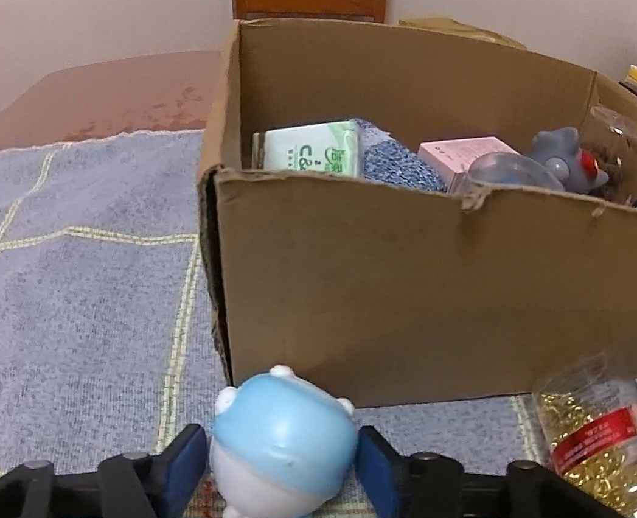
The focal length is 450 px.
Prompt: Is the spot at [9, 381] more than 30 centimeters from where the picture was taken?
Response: No

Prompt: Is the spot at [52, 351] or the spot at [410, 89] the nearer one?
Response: The spot at [52, 351]

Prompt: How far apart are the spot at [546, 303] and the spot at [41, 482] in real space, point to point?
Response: Around 15.0 centimeters

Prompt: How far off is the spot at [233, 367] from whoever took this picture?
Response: Around 15.0 centimeters

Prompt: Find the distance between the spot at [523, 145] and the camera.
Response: Around 34.1 centimeters

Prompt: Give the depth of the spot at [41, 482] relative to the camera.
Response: Around 7.3 centimeters

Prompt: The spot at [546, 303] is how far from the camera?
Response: Around 13.5 centimeters

